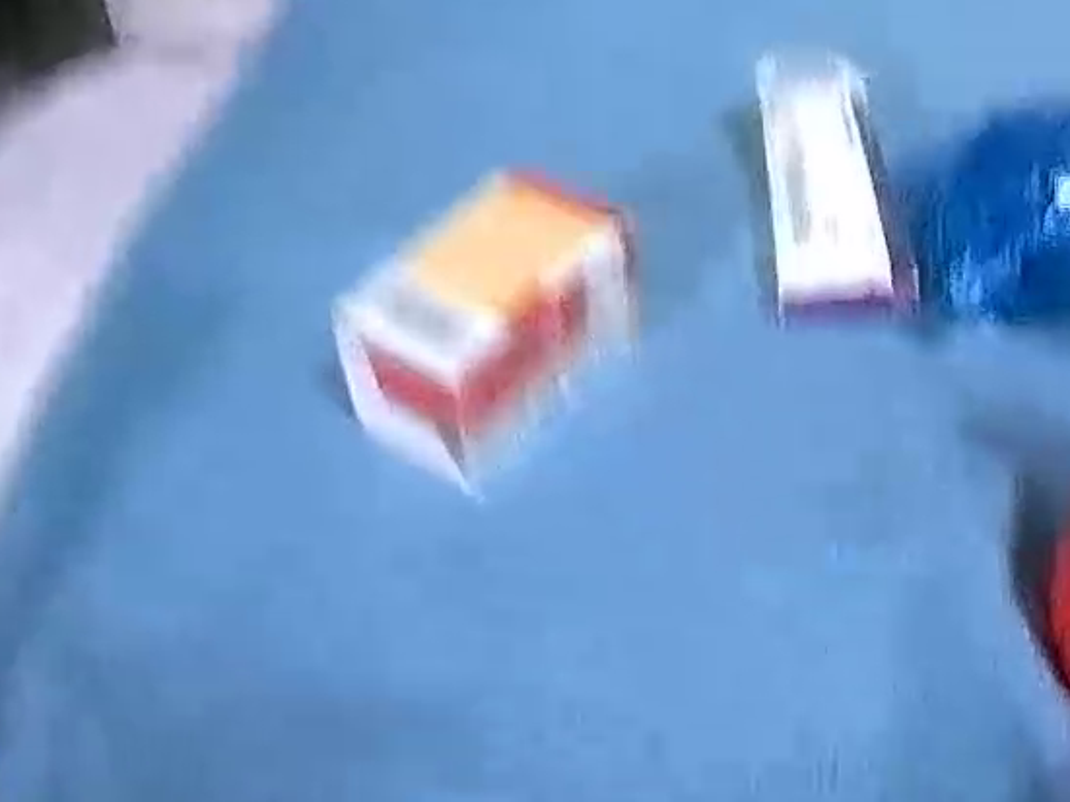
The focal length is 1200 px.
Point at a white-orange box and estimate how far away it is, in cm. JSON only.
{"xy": [482, 321], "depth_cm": 31.5}
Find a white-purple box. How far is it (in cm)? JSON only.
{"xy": [824, 189], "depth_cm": 38.4}
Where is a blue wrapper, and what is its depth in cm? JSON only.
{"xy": [1028, 214], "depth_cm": 33.4}
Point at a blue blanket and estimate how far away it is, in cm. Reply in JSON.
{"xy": [577, 651], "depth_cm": 29.5}
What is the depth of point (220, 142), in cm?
47.2
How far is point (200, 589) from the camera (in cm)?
31.9
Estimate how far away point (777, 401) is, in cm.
34.7
